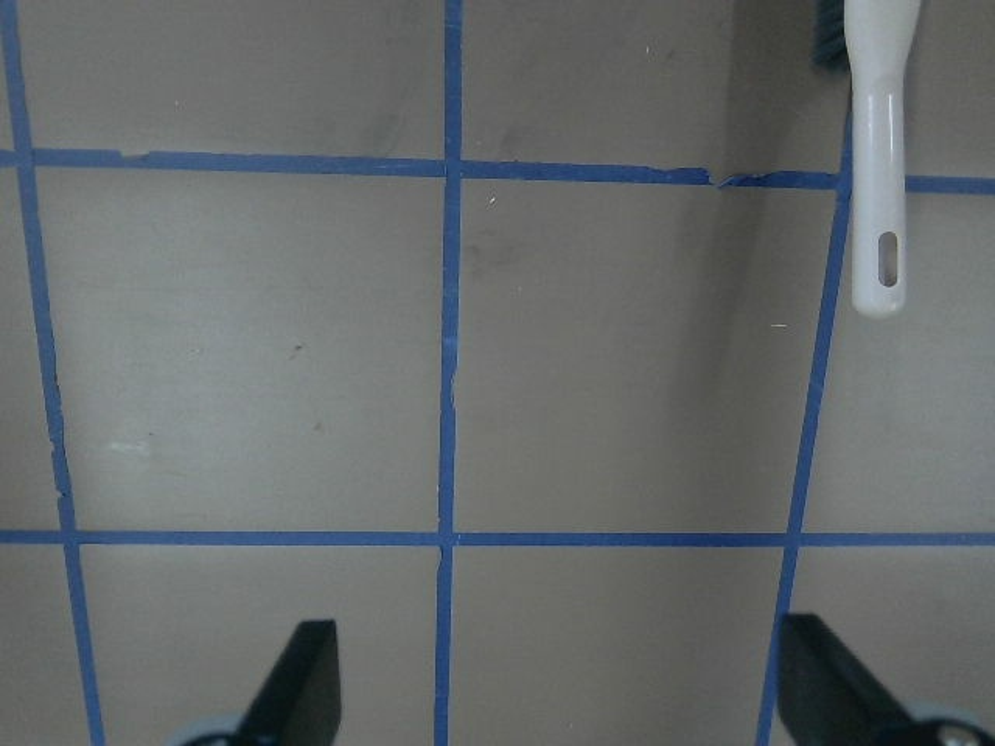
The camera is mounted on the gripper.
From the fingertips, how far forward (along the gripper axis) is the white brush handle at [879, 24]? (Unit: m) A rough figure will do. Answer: 0.22
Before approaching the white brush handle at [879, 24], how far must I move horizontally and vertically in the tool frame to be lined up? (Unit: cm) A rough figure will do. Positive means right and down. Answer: (18, -22)
